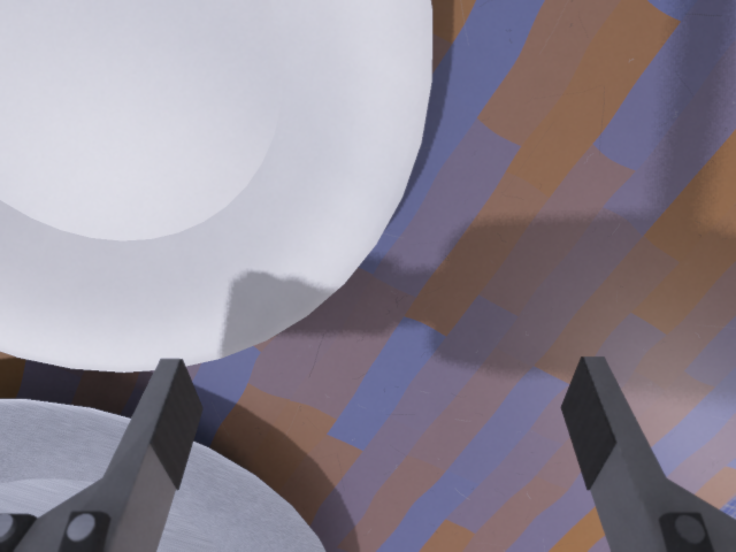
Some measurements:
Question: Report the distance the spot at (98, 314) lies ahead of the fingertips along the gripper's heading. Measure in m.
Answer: 0.029 meters.

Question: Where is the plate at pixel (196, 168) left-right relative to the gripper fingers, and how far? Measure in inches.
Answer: Close to 2.1 inches to the left.

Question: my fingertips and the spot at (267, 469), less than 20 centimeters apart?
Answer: yes

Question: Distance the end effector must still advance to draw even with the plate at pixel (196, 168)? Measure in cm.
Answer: About 5.2 centimeters along the axis.

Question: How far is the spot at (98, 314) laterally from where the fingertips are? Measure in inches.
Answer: I'd say 3.4 inches to the left.

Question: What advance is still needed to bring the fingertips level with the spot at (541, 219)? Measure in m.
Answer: 0.058 meters.

